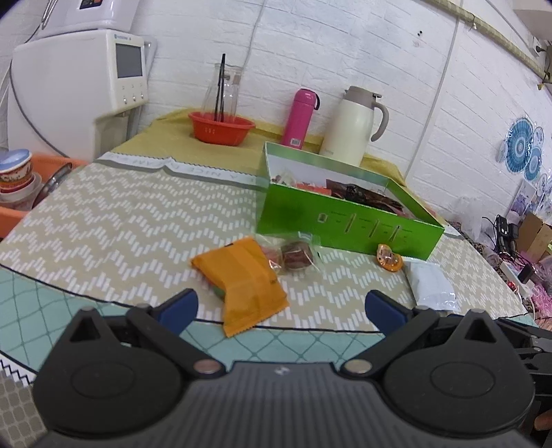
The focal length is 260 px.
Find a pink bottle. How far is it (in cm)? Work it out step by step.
Position in the image: (299, 117)
Opposite edges: (288, 115), (310, 121)
Span in the image = √((310 − 288)² + (121 − 115)²) = 23 px
True span ≈ 6.4 cm
Distance from the camera = focal length × true span / span in the image = 260 × 6.4 / 23 = 72.3 cm
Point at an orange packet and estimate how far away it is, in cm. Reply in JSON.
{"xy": [243, 279], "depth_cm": 20.3}
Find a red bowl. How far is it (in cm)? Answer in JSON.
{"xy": [221, 129], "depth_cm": 58.1}
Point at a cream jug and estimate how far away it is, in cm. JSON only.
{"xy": [357, 126], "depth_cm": 67.7}
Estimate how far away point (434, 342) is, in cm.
7.6
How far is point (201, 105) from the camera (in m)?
0.697
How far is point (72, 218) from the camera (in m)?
0.228
